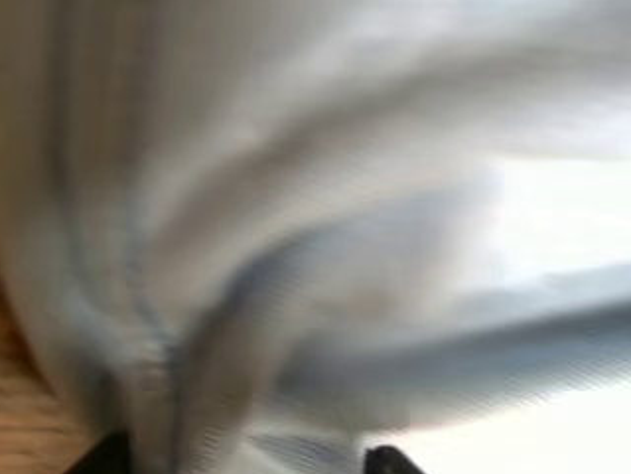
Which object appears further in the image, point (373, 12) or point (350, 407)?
point (350, 407)

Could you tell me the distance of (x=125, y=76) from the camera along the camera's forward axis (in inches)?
2.69

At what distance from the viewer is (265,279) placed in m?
0.085

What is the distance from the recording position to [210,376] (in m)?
0.091

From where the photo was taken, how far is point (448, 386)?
0.101 metres

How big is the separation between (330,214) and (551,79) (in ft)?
0.100

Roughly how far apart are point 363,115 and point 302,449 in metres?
0.055

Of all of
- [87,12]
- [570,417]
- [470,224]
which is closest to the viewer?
[87,12]

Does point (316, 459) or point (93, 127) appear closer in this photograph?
point (93, 127)

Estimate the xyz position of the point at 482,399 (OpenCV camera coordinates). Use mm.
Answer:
(26, 26, 104)

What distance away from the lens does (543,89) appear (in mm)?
79

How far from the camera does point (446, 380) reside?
0.329 feet

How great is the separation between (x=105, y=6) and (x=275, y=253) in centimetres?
3.6

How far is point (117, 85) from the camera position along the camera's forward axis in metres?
0.069

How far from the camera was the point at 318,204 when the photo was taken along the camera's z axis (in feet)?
0.265

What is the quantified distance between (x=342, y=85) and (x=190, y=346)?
4.1 cm

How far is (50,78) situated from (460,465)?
0.089m

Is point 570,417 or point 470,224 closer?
point 470,224

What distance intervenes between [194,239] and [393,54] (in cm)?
3.2

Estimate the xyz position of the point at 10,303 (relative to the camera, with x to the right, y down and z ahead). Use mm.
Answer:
(-40, 9, 80)

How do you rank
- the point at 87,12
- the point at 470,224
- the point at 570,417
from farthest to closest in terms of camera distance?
the point at 570,417, the point at 470,224, the point at 87,12

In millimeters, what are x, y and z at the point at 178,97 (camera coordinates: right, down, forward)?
(-15, -16, 71)

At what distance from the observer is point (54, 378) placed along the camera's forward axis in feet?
0.284
